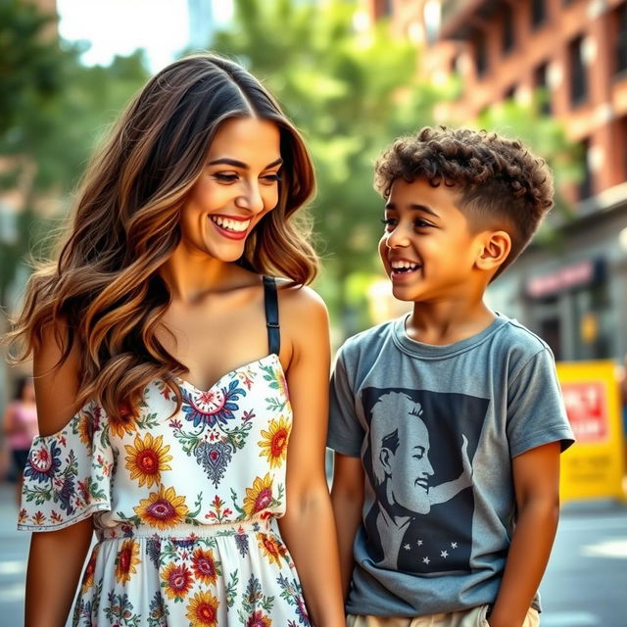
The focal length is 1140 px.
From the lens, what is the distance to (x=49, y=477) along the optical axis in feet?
9.09

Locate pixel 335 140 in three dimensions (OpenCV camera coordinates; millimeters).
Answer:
(476, -3735, 24656)

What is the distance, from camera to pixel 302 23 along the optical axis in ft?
83.3

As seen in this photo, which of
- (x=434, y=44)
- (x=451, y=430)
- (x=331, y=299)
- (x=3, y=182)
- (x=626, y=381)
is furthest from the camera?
(x=434, y=44)

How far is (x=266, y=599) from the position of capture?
261cm

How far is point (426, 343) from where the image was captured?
9.03 feet

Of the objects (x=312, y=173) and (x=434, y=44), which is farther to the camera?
(x=434, y=44)

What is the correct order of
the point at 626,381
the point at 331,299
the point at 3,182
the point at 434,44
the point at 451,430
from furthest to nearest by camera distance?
1. the point at 434,44
2. the point at 331,299
3. the point at 3,182
4. the point at 626,381
5. the point at 451,430

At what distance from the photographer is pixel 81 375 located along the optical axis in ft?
8.89

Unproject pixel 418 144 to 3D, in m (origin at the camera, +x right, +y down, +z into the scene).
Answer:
(0.25, -0.40, 2.73)

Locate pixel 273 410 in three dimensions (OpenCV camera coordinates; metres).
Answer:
(-0.09, 0.23, 2.66)

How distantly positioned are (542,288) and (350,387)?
2972 centimetres

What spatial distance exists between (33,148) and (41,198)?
1.29m

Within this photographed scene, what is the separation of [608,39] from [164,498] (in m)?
26.4

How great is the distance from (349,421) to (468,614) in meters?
0.56

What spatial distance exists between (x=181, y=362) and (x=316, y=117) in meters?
22.4

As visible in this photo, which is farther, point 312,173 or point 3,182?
point 3,182

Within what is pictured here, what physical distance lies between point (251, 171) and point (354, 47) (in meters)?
23.9

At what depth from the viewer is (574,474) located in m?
13.7

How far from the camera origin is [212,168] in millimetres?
2688

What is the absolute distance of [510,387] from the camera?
2615 millimetres

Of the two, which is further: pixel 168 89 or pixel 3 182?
pixel 3 182

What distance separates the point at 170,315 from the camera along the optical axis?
9.16 feet
